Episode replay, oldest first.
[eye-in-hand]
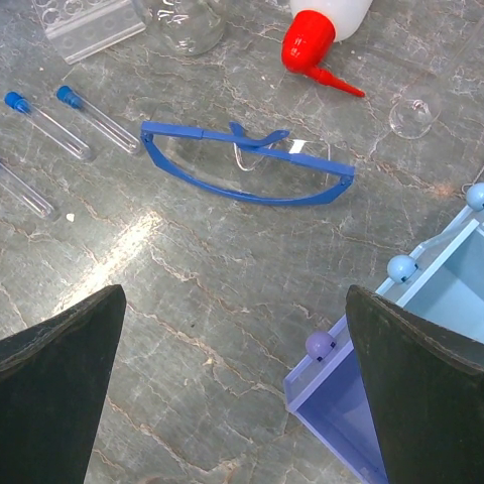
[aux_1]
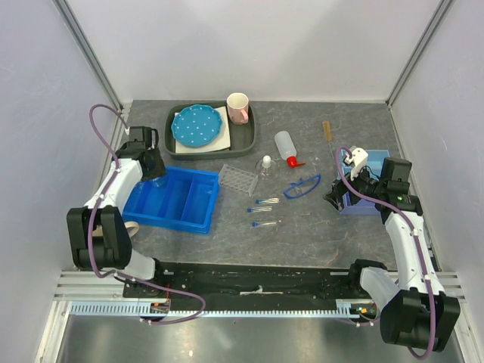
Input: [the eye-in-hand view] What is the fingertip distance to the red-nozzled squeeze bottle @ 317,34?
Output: Approximately 8.9 inches
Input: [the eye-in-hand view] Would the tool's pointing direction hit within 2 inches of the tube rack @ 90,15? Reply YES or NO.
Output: NO
